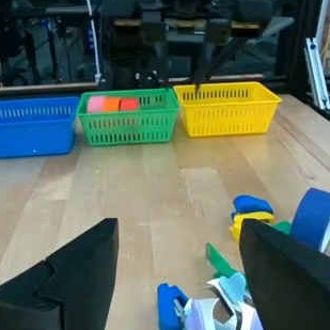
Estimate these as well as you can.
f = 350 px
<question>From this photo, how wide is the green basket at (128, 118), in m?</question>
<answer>around 0.140 m</answer>
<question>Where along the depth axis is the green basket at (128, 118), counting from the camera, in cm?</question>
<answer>around 49.9 cm</answer>
